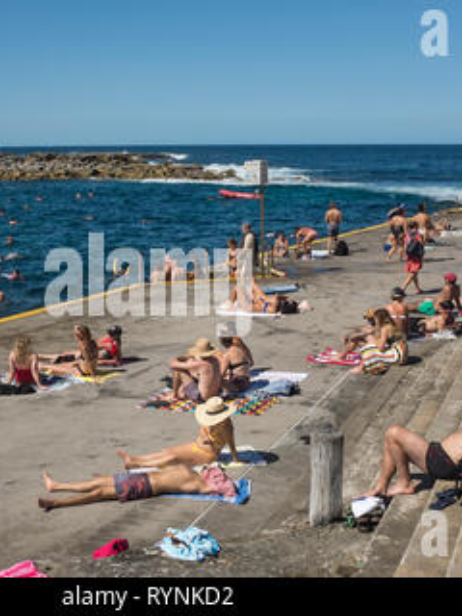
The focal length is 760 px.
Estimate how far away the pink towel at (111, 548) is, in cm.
696.1
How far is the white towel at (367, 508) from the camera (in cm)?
723.4
